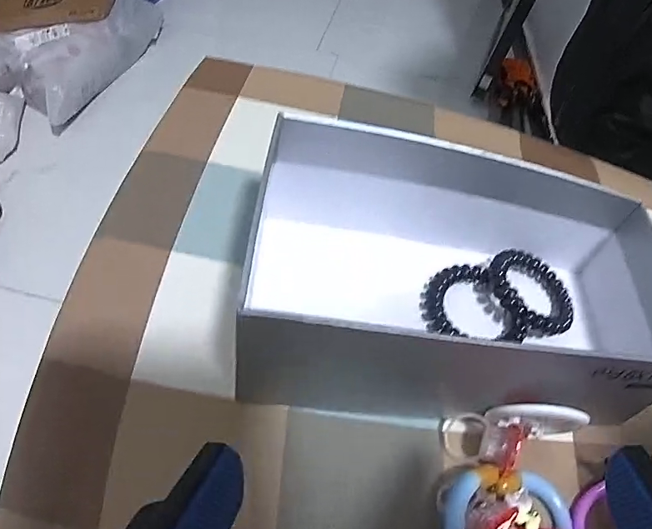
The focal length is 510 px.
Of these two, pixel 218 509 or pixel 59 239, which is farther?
pixel 59 239

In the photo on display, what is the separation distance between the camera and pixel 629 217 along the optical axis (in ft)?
0.747

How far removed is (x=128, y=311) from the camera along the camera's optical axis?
0.670 feet

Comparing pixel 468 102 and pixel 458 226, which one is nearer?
pixel 458 226

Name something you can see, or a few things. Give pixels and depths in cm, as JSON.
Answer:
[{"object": "open grey box", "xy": [464, 364], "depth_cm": 16.1}]

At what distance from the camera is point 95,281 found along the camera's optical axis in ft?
0.688

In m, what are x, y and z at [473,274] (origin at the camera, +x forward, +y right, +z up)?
(0.241, 0.071, -0.004)

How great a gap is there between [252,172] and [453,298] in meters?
0.122

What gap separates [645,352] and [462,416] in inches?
3.69

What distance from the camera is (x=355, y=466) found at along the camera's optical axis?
0.594 feet

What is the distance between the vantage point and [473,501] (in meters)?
0.165

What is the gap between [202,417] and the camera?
18.3cm

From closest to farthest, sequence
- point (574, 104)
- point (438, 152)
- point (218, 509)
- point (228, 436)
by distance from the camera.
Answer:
1. point (218, 509)
2. point (228, 436)
3. point (438, 152)
4. point (574, 104)

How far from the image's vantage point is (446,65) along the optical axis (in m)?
1.228

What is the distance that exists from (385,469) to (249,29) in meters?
1.207

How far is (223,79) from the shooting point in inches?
12.34

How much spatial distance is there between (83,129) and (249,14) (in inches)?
22.57

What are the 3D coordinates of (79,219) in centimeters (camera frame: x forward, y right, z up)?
(75.1, -39.5, 7.9)
